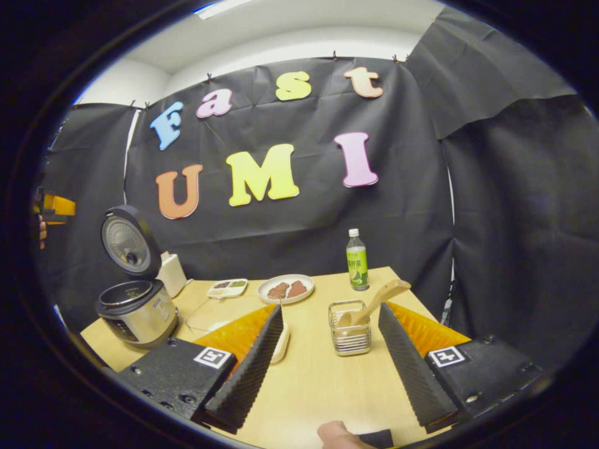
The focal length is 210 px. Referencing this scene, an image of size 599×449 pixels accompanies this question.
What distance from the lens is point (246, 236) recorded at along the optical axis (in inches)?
36.75

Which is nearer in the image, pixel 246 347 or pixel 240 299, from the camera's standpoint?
pixel 246 347

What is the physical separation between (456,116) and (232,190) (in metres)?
1.104

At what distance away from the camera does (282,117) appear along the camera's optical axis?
86.7 centimetres

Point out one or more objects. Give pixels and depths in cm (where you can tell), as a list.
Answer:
- spoon (374,300): 28.0 cm
- bench (314,380)
- holder (350,335): 29.2 cm

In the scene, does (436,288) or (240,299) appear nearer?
(240,299)

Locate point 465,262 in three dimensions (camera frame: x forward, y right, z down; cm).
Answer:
(67.9, 76.3, 20.0)

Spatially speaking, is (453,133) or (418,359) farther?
(453,133)

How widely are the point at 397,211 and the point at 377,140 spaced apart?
15.23 inches

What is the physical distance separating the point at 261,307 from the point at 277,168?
678mm

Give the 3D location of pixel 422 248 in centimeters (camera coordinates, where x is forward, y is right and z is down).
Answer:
(79.8, 57.1, 12.7)

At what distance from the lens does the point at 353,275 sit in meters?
0.580

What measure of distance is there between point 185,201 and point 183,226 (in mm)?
145

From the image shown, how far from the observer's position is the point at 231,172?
922mm

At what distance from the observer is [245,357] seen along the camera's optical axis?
0.075 meters

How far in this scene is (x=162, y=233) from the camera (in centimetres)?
91.7

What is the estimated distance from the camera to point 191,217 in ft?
3.043

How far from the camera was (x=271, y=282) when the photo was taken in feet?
2.323
